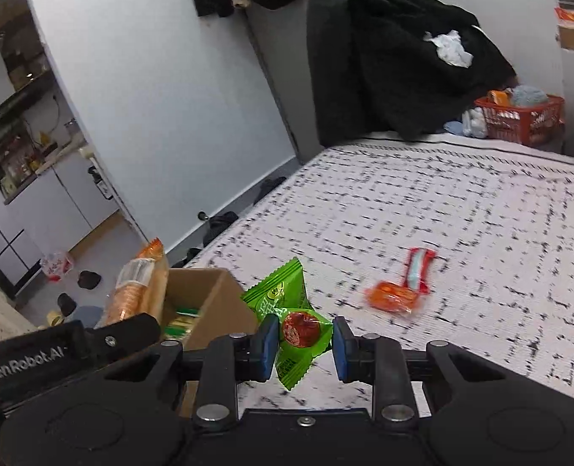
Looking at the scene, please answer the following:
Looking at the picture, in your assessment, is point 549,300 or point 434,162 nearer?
point 549,300

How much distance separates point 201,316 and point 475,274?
274 mm

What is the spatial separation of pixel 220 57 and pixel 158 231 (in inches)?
33.82

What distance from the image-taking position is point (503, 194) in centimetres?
35.0

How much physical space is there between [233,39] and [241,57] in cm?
10.3

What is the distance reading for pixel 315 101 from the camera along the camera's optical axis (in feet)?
2.063

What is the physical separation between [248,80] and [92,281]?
4.615 ft

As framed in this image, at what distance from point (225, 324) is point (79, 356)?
21.2cm

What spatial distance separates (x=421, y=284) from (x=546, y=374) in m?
0.159

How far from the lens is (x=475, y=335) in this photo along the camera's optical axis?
0.231 m

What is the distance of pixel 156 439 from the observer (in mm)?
44

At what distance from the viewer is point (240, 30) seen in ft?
4.304

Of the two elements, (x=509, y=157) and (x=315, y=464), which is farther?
(x=509, y=157)

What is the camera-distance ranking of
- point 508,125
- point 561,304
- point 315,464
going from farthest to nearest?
point 508,125 → point 561,304 → point 315,464

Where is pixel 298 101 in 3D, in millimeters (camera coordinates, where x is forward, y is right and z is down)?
(1434, 49, -640)

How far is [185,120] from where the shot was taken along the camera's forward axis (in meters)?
1.303

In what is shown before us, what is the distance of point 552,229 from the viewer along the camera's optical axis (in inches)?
10.59

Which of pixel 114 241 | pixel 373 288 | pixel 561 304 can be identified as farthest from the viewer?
pixel 114 241

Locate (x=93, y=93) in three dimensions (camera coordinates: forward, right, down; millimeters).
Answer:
(1013, -792, -571)

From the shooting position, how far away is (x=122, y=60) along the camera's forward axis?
3.416 ft

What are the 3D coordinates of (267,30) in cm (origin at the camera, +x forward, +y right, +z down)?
(126.0, -10.4, -94.9)

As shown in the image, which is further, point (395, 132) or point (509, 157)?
point (395, 132)

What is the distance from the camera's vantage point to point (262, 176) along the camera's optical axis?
1631mm
